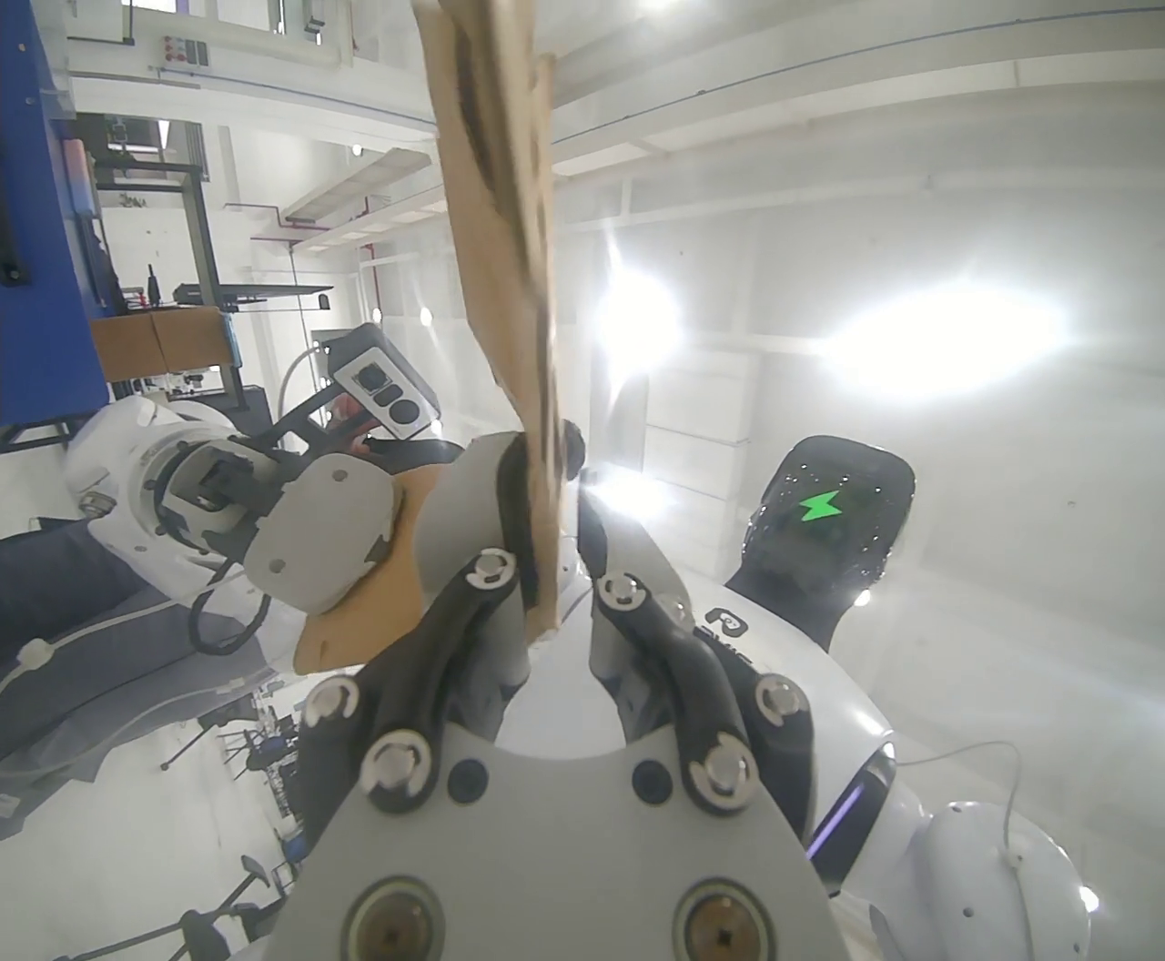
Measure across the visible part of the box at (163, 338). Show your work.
Physical size ≈ 8.3 cm
Opposite edges: (160, 311), (168, 372)
Size in the image = √((168 − 160)² + (372 − 311)²) = 62 px
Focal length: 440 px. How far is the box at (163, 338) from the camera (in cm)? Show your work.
Depth = focal length × physical size / size in the image = 440 × 8.3 / 62 = 58.9 cm
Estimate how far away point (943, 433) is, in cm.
257.9
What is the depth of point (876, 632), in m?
3.039
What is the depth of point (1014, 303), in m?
2.268
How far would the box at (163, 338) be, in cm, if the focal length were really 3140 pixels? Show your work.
Depth = focal length × physical size / size in the image = 3140 × 8.3 / 62 = 420.4 cm
